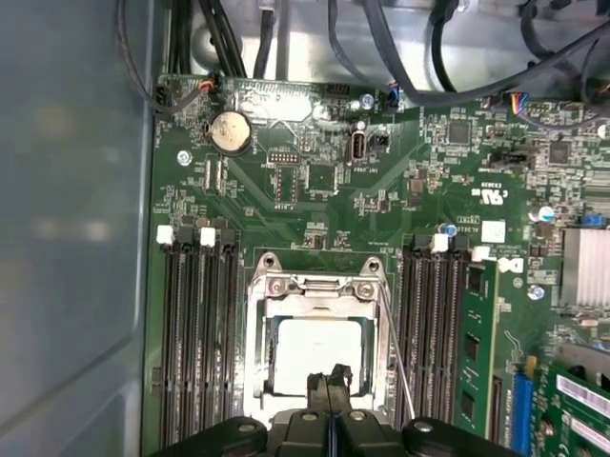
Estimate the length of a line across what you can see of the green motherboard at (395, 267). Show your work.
True size ≈ 22.6 cm
Edge pixels: (149, 267), (560, 267)
Size in pixels = 560 − 149 = 411 px
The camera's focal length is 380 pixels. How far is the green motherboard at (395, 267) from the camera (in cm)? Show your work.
Depth = focal length × true size ÷ size in pixels = 380 × 22.6 ÷ 411 = 20.9 cm
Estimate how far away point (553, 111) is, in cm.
21.0
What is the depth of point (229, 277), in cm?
19.8
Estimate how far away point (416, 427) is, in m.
0.104
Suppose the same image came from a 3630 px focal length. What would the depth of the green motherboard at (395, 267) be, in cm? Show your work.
Depth = focal length × true size ÷ size in pixels = 3630 × 22.6 ÷ 411 = 199.6 cm
